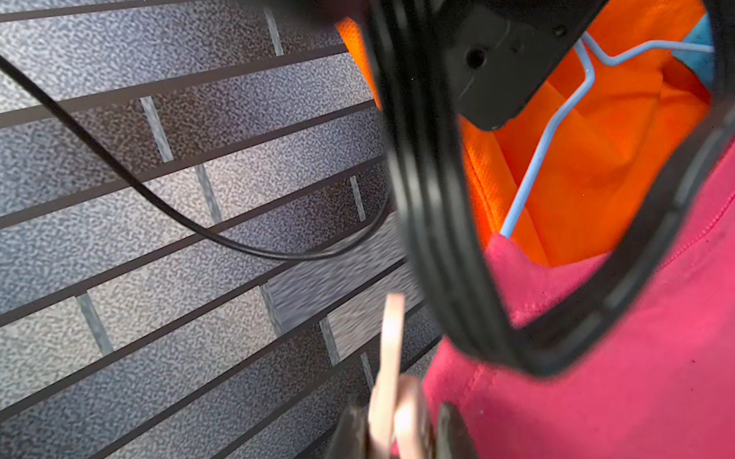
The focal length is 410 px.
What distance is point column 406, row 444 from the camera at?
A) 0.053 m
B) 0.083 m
B) 0.083 m
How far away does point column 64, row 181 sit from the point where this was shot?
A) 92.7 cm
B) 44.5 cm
B) 44.5 cm
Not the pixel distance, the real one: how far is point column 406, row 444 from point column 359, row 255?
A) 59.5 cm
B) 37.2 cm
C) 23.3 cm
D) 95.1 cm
A) 59.5 cm
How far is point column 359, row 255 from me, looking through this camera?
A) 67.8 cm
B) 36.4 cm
A) 67.8 cm
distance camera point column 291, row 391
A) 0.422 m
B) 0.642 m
B) 0.642 m
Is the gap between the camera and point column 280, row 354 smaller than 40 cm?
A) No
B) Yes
A) No
